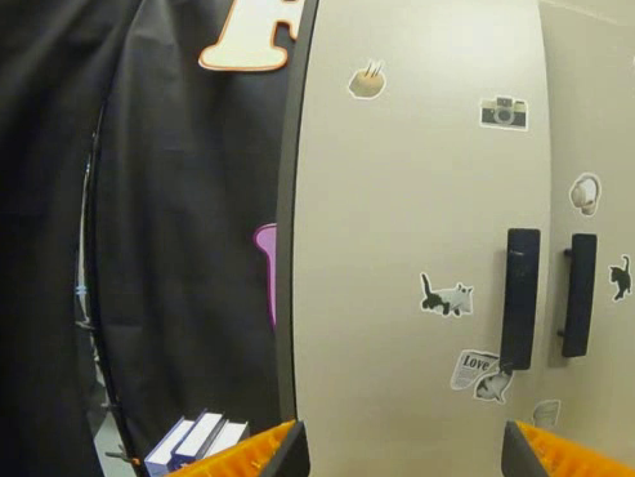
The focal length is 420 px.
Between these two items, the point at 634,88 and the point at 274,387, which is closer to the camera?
the point at 634,88

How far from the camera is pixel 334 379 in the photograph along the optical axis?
38.3 cm

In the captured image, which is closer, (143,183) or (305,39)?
(305,39)

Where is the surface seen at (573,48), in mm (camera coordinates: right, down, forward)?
(282, -259, 362)

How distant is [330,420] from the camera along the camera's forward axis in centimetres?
38.6

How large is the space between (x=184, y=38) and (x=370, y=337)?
0.757m

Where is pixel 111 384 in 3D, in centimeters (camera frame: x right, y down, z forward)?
(-43.8, 32.4, 72.0)

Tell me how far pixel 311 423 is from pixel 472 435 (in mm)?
166

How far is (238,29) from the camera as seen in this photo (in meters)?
0.717

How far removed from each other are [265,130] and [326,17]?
0.354 m

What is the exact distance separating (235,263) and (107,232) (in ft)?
0.861

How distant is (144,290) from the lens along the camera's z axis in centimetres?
73.2

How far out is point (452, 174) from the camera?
353 millimetres

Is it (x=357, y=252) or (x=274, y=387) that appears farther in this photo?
(x=274, y=387)

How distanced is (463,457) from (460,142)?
14.10 inches

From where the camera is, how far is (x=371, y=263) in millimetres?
373

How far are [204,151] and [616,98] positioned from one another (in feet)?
2.191

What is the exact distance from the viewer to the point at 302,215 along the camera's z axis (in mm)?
392

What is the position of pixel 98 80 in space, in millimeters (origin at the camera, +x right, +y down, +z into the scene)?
(-441, -336, 661)

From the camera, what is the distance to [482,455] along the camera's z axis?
13.46 inches

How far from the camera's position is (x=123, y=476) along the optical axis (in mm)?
741
